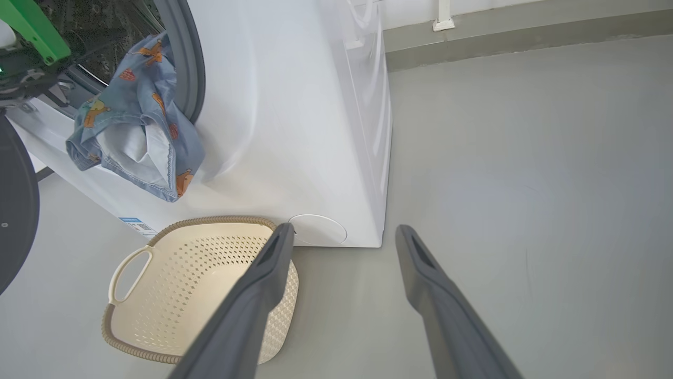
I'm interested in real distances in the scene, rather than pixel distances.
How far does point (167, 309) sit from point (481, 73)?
0.914m

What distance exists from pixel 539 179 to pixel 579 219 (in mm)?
92

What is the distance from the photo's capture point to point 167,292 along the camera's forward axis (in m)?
0.456

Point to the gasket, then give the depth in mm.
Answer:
(184, 62), 252 mm

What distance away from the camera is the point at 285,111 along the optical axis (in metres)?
0.258

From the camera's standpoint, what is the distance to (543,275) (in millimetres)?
344

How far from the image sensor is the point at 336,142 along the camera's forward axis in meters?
0.276

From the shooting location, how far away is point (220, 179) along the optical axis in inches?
14.30

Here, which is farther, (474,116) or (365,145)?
(474,116)

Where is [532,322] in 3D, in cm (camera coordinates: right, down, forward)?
(24.4, 16.5, 31.2)

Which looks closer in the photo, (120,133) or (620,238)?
(120,133)

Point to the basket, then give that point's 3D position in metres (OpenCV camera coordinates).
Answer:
[210, 219], at (-0.217, 0.051, 0.444)

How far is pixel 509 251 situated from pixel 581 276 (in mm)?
87

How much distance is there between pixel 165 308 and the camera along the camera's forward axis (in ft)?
1.465

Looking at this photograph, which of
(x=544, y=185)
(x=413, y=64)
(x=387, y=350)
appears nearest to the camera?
(x=387, y=350)

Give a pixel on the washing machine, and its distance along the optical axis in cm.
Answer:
[284,115], 26.1 cm

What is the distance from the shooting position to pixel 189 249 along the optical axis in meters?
0.485

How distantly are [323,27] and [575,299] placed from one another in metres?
0.426

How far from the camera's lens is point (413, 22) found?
839 millimetres

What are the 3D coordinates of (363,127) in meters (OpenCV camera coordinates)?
(0.033, -0.075, 0.307)
